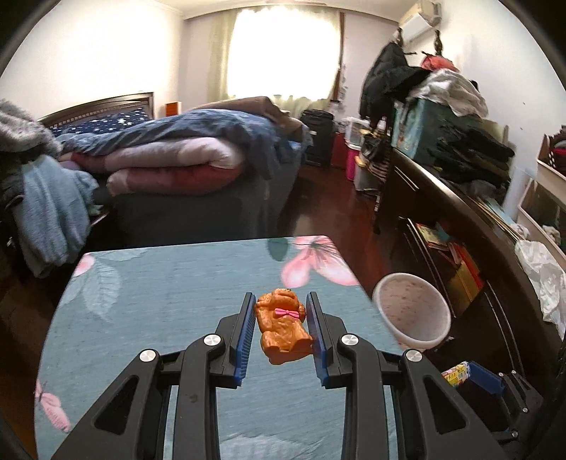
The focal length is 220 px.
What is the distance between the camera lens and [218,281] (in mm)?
342

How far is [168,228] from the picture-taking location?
667 mm

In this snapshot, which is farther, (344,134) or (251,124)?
(344,134)

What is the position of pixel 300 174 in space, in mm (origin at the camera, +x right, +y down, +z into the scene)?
(244, -777, 2362)

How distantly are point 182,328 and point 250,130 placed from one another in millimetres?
490

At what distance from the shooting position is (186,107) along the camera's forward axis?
8.749ft

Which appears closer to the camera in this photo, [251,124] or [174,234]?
[251,124]

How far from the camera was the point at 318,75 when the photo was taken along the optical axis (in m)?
2.21

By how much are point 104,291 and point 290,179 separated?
129.5cm

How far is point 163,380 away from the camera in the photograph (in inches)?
2.26

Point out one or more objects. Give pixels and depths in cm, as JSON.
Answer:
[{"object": "teal worktop", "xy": [159, 293], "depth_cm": 30.6}, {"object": "orange bear figurine", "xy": [283, 327], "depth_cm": 10.3}]

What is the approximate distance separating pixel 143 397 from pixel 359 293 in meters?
0.35

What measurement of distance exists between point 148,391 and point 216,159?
0.55 m

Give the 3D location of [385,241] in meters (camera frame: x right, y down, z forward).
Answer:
(0.650, -0.014, 1.219)

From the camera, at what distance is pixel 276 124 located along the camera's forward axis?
76.1cm

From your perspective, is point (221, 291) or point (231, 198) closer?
point (221, 291)

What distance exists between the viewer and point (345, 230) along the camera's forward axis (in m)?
1.50

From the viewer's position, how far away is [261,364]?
235mm
